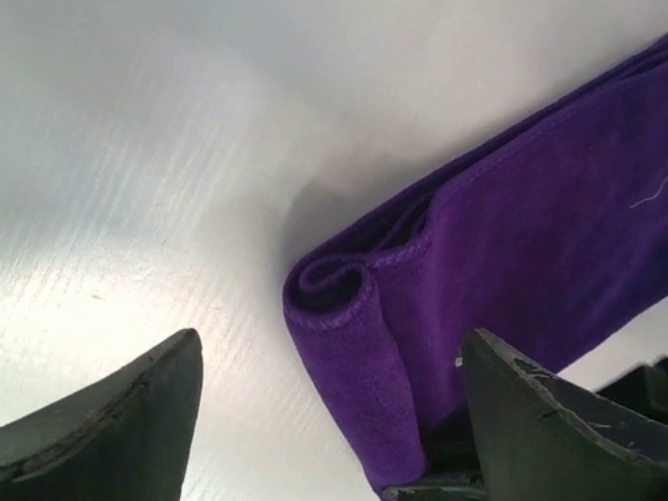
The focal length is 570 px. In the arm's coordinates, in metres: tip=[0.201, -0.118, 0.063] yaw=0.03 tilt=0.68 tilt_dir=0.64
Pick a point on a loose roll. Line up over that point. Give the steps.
Loose roll: at (356, 349)
Where the gripper would land: (237, 255)
Offset right in the picture: about 0.028 m
Offset up in the picture: about -0.034 m
Picture right, in the arm's axes = (cos(yaw), sin(yaw)) = (cos(0.03), sin(0.03)) = (1.000, 0.030)
Picture up, in the arm's axes = (-sin(yaw), cos(yaw)) = (-0.030, 1.000)
Move = offset right * picture right + offset up * picture up = 0.028 * (1.000, 0.030) + (-0.034) * (-0.030, 1.000) = (0.029, -0.033) m
Target = tip + move = (0.201, -0.118) + (0.029, -0.033) = (0.230, -0.151) m
Length of the move = sqrt(0.029^2 + (-0.033)^2) = 0.044 m
Lined up before moving (within 0.02 m)? 0.044 >= 0.02, so no
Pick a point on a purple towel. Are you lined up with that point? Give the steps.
Purple towel: at (543, 244)
Where the gripper would land: (237, 255)
Offset right in the picture: about 0.155 m
Offset up in the picture: about -0.038 m
Picture right, in the arm's axes = (cos(yaw), sin(yaw)) = (cos(0.03), sin(0.03)) = (1.000, 0.030)
Picture up, in the arm's axes = (-sin(yaw), cos(yaw)) = (-0.030, 1.000)
Move = offset right * picture right + offset up * picture up = 0.155 * (1.000, 0.030) + (-0.038) * (-0.030, 1.000) = (0.156, -0.033) m
Target = tip + move = (0.201, -0.118) + (0.156, -0.033) = (0.357, -0.151) m
Length of the move = sqrt(0.156^2 + (-0.033)^2) = 0.159 m
Lined up (within 0.02 m)? 0.159 >= 0.02, so no
